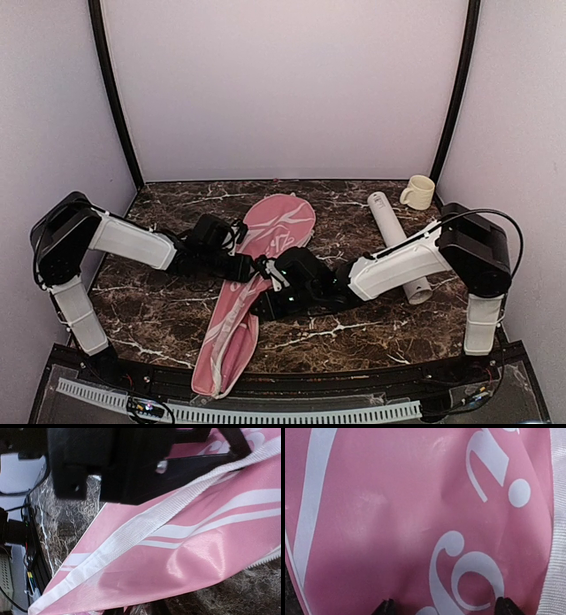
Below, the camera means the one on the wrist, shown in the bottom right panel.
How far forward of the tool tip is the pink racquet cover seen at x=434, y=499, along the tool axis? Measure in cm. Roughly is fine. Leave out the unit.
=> 3
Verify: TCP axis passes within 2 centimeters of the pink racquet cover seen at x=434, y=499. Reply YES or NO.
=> NO
